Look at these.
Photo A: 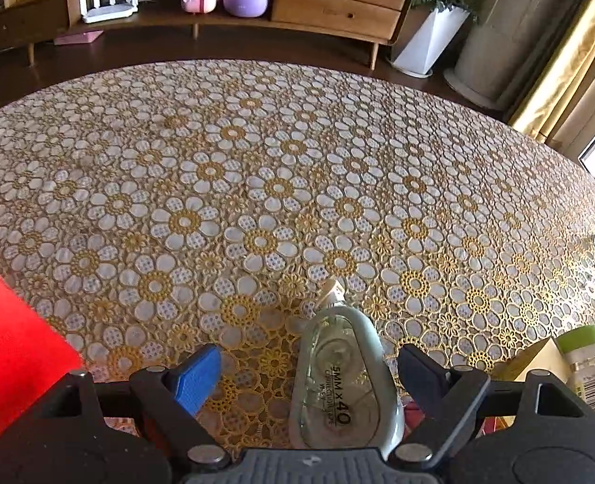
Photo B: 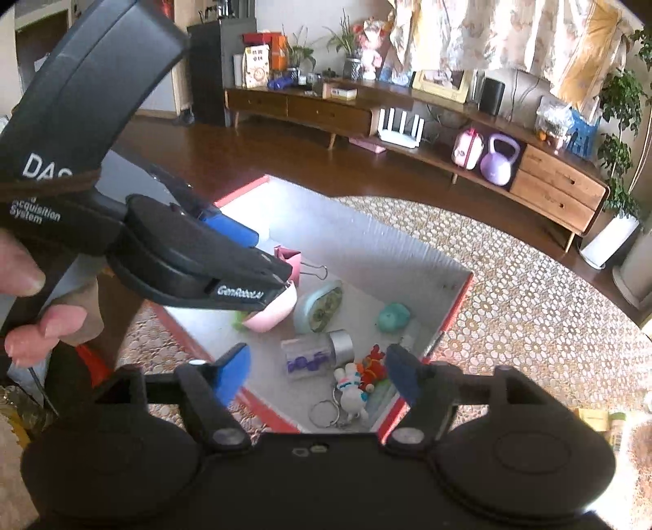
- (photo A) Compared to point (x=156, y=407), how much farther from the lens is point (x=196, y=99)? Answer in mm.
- 212 mm
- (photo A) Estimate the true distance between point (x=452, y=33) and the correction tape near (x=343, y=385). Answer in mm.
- 1669 mm
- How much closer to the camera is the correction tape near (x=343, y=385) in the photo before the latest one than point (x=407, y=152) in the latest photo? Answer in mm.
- 1424 mm
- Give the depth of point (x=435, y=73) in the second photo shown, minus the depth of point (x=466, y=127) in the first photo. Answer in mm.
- 1051 mm
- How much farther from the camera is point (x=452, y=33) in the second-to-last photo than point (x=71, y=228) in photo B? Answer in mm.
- 1216 mm
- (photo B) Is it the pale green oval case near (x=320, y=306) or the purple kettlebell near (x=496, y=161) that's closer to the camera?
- The pale green oval case
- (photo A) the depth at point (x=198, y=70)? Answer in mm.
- 316 mm
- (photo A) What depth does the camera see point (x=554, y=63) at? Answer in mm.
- 1004 mm
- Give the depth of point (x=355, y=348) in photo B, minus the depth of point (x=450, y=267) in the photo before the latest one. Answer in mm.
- 106 mm
